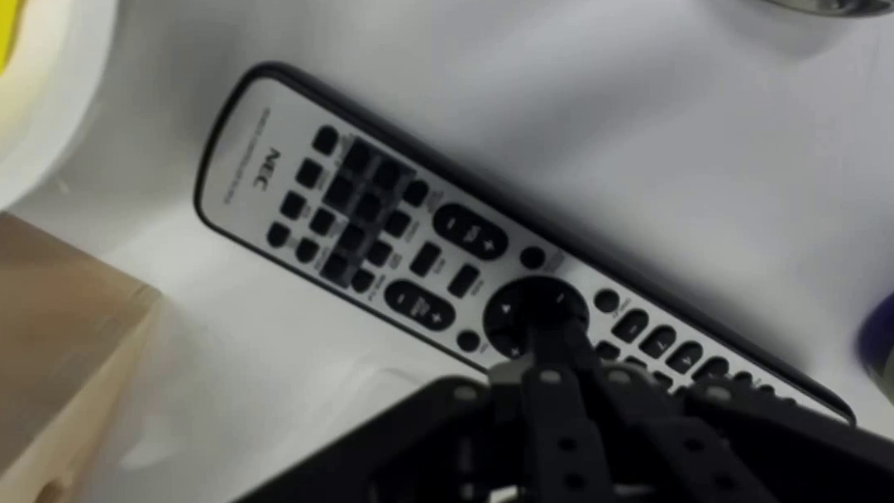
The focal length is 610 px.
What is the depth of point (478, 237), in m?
0.160
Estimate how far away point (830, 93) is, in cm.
15.5
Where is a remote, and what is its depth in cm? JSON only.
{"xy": [327, 192], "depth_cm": 15.6}
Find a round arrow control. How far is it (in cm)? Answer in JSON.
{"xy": [540, 297], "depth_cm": 16.7}
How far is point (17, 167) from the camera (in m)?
0.116
